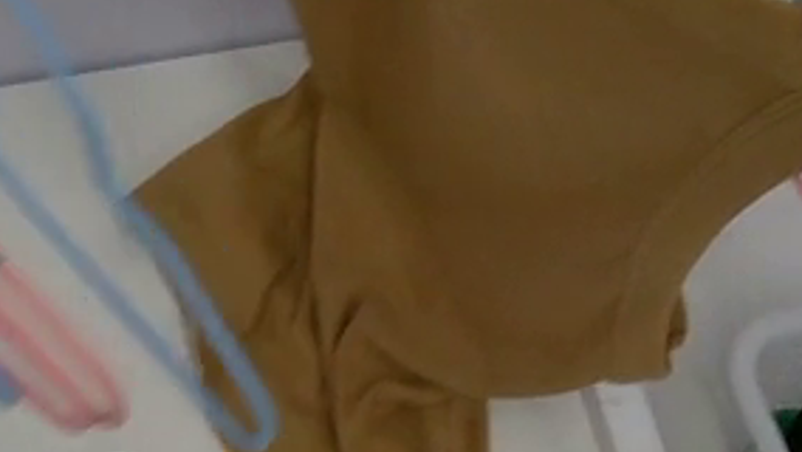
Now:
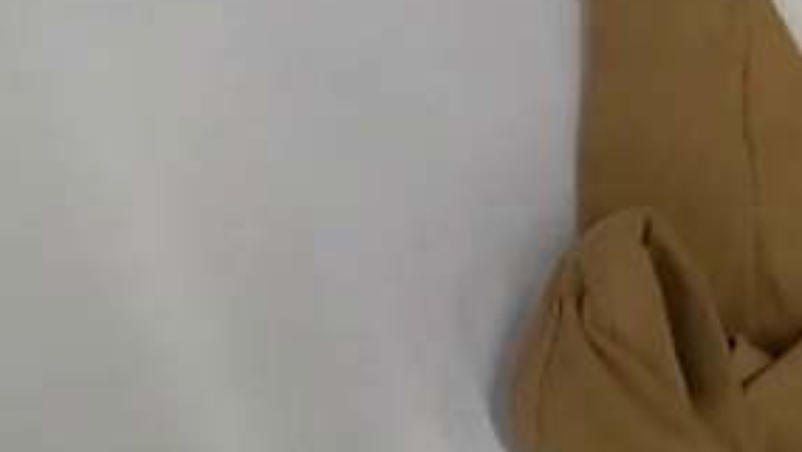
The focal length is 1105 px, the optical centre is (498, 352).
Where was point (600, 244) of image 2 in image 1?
out of view
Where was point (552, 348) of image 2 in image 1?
out of view
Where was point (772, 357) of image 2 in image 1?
out of view
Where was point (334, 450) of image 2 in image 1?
out of view
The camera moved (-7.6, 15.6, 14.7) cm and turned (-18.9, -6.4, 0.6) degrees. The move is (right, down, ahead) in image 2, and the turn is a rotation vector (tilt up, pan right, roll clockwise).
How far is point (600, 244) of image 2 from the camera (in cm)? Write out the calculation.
Same point in image 1: out of view, so can't triangulate
Estimated depth ≈ 35.5 cm
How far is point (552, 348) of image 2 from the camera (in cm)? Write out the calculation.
Same point in image 1: out of view, so can't triangulate
Estimated depth ≈ 34.8 cm
